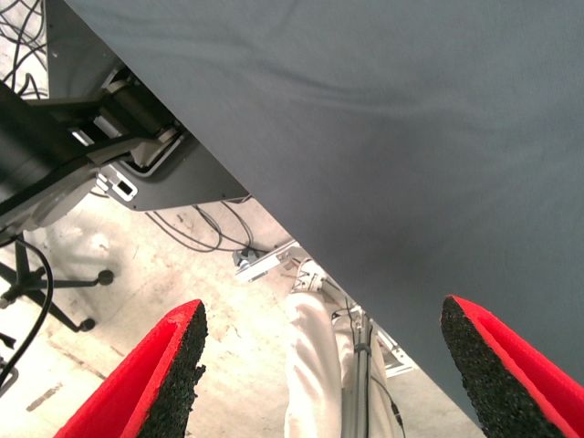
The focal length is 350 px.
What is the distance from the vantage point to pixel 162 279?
1593 millimetres

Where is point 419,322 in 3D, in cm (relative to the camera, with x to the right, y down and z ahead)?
(9.2, 7.1, 25.6)

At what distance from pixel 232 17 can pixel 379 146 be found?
0.103 m

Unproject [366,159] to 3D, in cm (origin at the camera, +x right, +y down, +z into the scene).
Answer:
(4.2, -3.8, 20.5)

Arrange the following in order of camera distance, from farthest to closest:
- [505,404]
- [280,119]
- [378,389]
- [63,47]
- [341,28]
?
[378,389]
[63,47]
[280,119]
[341,28]
[505,404]

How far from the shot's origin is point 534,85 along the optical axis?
0.561 ft

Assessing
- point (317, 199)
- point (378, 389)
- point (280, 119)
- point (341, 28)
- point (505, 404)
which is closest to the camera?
point (505, 404)

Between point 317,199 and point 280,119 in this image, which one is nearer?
point 280,119

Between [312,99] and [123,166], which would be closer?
[312,99]

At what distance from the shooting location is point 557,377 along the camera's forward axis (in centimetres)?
6.7

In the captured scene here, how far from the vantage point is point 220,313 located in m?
1.637

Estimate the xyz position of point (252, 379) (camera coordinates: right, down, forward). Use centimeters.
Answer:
(-21.7, 81.3, 185.1)

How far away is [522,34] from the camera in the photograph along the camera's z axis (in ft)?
0.531

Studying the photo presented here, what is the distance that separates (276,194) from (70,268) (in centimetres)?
180.7

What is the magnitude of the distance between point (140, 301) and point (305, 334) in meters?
0.936

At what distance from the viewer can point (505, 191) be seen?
19.9 cm

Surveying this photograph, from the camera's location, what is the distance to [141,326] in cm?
179.2

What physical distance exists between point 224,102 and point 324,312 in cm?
116.6

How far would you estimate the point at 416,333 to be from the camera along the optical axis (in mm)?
262

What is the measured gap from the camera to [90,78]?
0.817m

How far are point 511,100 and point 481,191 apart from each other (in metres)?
0.050

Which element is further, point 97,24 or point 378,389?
point 378,389

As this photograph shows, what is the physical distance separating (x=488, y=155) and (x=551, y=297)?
0.366 ft
